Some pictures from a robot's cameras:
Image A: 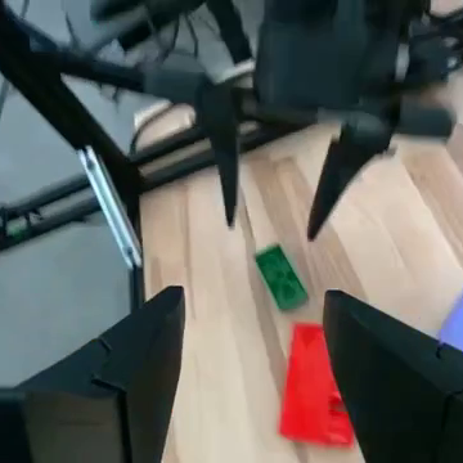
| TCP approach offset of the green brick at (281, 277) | 0.278 m |
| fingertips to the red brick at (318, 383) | 0.074 m to the right, 0.178 m down, 0.179 m forward |
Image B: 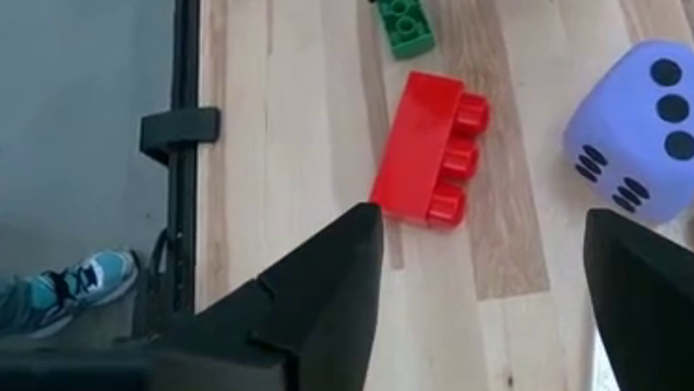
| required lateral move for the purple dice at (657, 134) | right |
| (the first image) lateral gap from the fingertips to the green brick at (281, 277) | 0.055 m to the right |
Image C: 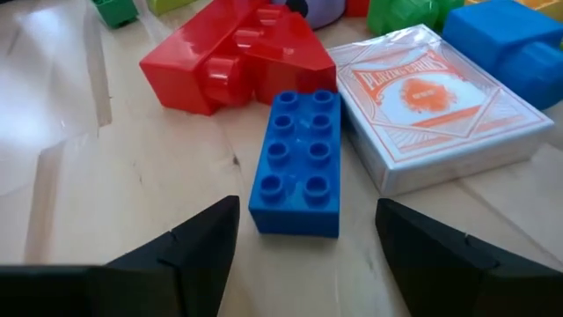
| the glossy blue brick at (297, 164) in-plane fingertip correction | 0.004 m to the left, 0.015 m up |
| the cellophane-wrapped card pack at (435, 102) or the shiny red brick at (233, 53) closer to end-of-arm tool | the cellophane-wrapped card pack |
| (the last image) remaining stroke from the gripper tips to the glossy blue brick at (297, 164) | 0.007 m |
